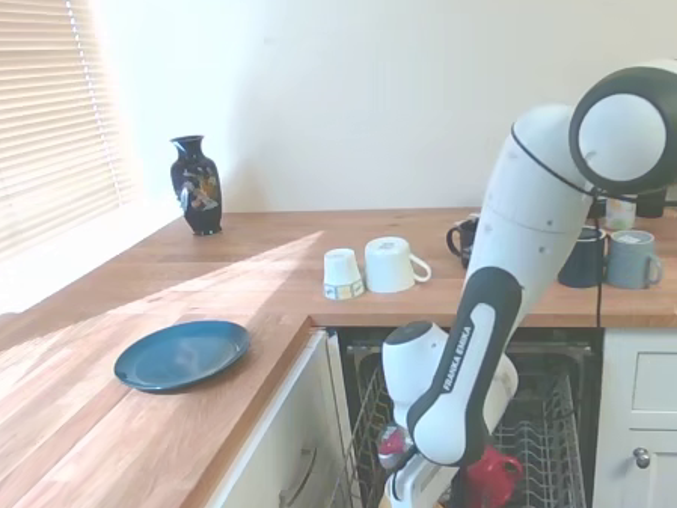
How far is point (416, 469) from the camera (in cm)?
80.8
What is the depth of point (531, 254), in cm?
62.1
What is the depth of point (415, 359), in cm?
77.4
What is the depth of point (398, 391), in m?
0.794
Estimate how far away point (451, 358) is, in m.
0.657
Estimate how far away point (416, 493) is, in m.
0.804
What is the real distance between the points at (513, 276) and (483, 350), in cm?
8.6
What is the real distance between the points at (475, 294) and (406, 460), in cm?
29.8
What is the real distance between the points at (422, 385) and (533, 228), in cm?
27.8
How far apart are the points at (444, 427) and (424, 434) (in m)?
0.029
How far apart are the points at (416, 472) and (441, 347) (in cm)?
17.7
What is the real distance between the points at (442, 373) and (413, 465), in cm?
21.3
